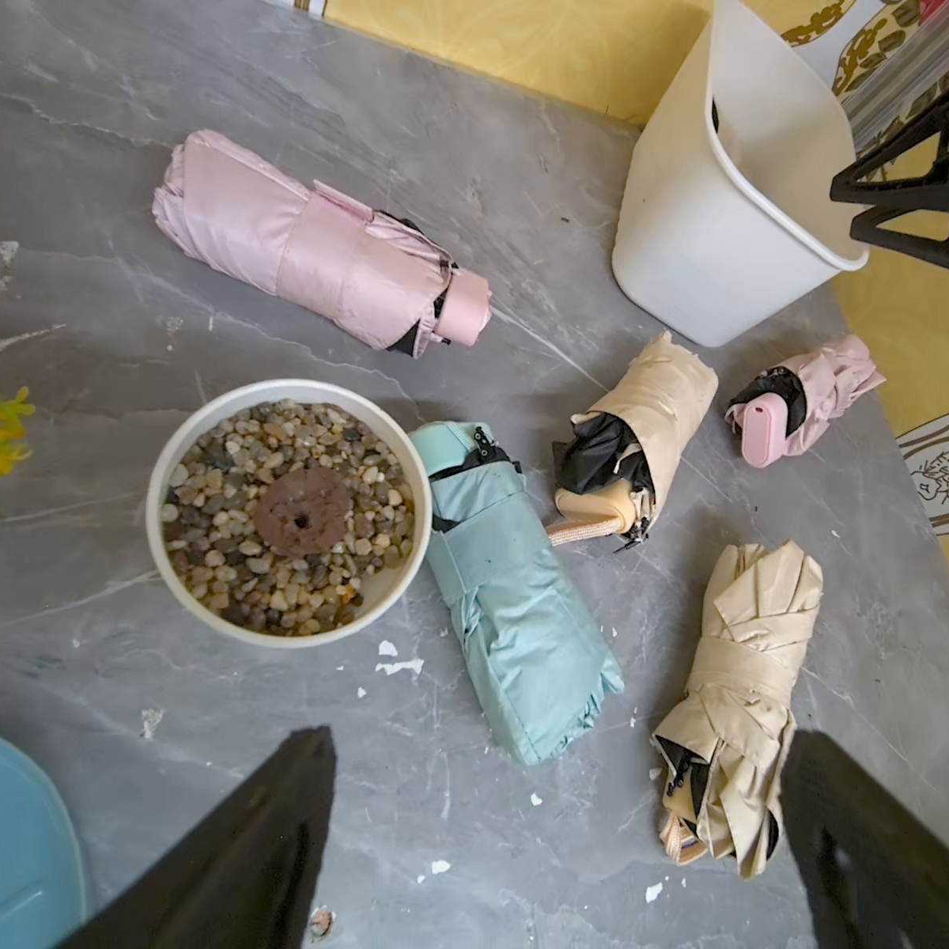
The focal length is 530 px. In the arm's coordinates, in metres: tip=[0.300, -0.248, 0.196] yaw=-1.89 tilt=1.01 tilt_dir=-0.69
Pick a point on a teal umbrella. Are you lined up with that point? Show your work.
Teal umbrella: pixel (512, 609)
Spot straight below the gripper: (349, 740)
Gap right in the picture ≈ 0.058 m
Gap up in the picture ≈ 0.053 m
Picture right, in the arm's axes = (cos(yaw), sin(yaw)) = (cos(-1.89), sin(-1.89)) = (-0.314, -0.949)
Picture up, in the arm's axes = (-sin(yaw), cos(yaw)) = (0.949, -0.314)
Move = gap right × picture right + gap up × picture up = 0.058 × (-0.314, -0.949) + 0.053 × (0.949, -0.314) = (0.032, -0.072) m
Goal = tip + move = (0.300, -0.248) + (0.032, -0.072) = (0.332, -0.320) m
Length of the move = √(0.032² + (-0.072)²) = 0.079 m
Lined up (within 0.02 m)? 0.079 ≥ 0.02, so no
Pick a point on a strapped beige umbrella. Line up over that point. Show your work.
Strapped beige umbrella: pixel (749, 680)
Spot straight below the gripper: (349, 740)
Gap right in the picture ≈ 0.211 m
Gap up in the picture ≈ 0.027 m
Picture right, in the arm's axes = (cos(yaw), sin(yaw)) = (cos(-1.89), sin(-1.89)) = (-0.314, -0.949)
Picture up, in the arm's axes = (-sin(yaw), cos(yaw)) = (0.949, -0.314)
Move = gap right × picture right + gap up × picture up = 0.211 × (-0.314, -0.949) + 0.027 × (0.949, -0.314) = (-0.041, -0.209) m
Goal = tip + move = (0.300, -0.248) + (-0.041, -0.209) = (0.259, -0.457) m
Length of the move = √((-0.041)² + (-0.209)²) = 0.213 m
Already lined up (within 0.02 m)? 0.213 ≥ 0.02, so no
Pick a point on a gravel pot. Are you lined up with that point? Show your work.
Gravel pot: pixel (291, 508)
Spot straight below the gripper: (349, 740)
Gap right in the picture ≈ -0.046 m
Gap up in the picture ≈ 0.073 m
Picture right, in the arm's axes = (cos(yaw), sin(yaw)) = (cos(-1.89), sin(-1.89)) = (-0.314, -0.949)
Picture up, in the arm's axes = (-sin(yaw), cos(yaw)) = (0.949, -0.314)
Move = gap right × picture right + gap up × picture up = -0.046 × (-0.314, -0.949) + 0.073 × (0.949, -0.314) = (0.084, 0.021) m
Goal = tip + move = (0.300, -0.248) + (0.084, 0.021) = (0.384, -0.227) m
Length of the move = √(0.084² + 0.021²) = 0.087 m
Lined up (within 0.02 m)? 0.087 ≥ 0.02, so no
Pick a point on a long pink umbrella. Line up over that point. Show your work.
Long pink umbrella: pixel (313, 239)
Spot straight below the gripper: (349, 740)
Gap right in the picture ≈ -0.060 m
Gap up in the picture ≈ 0.215 m
Picture right, in the arm's axes = (cos(yaw), sin(yaw)) = (cos(-1.89), sin(-1.89)) = (-0.314, -0.949)
Picture up, in the arm's axes = (-sin(yaw), cos(yaw)) = (0.949, -0.314)
Move = gap right × picture right + gap up × picture up = -0.060 × (-0.314, -0.949) + 0.215 × (0.949, -0.314) = (0.223, -0.011) m
Goal = tip + move = (0.300, -0.248) + (0.223, -0.011) = (0.523, -0.259) m
Length of the move = √(0.223² + (-0.011)²) = 0.223 m
Already lined up (within 0.02 m)? 0.223 ≥ 0.02, so no
